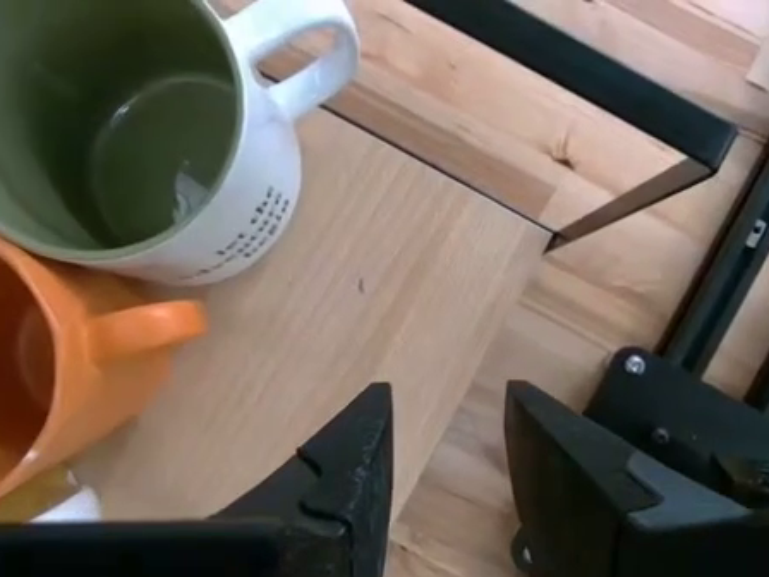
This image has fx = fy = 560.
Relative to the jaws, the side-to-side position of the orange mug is 18 cm to the left.
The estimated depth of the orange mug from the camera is 24 cm.
